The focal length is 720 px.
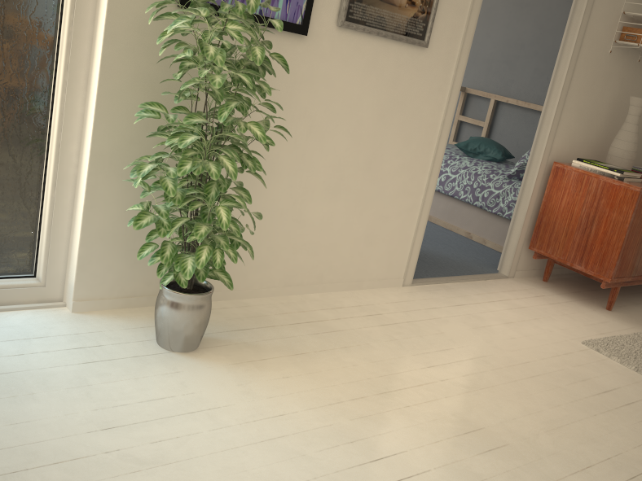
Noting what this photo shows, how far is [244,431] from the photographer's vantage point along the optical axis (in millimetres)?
2072

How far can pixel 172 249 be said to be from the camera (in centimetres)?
231

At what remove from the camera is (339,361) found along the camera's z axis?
2653 millimetres

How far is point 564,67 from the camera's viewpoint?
3929mm

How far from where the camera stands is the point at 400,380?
2.60m

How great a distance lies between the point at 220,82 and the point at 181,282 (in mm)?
680

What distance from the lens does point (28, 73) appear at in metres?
2.38

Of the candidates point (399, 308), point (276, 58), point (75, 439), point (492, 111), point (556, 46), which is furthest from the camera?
point (492, 111)

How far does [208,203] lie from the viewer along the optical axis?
2292 millimetres

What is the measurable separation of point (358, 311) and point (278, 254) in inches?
17.4

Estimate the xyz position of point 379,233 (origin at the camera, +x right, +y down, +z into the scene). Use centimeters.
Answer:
(28, -3, 345)

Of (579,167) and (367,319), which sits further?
(579,167)

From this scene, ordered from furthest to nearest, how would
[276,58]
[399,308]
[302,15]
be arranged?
[399,308], [302,15], [276,58]

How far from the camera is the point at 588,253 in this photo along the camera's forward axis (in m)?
3.90

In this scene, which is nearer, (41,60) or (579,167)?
(41,60)

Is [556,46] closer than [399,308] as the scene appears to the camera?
No

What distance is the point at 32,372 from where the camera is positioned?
7.10ft

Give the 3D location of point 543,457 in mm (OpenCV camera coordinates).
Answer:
(708, 692, 2260)

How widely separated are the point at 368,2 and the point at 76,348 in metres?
1.74

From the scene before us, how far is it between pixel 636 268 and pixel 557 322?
2.31 feet

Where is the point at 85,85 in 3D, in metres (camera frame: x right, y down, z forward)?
(-0.79, -0.52, 2.46)

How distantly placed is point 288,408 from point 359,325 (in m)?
0.86

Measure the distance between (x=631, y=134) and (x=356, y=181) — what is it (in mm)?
1883
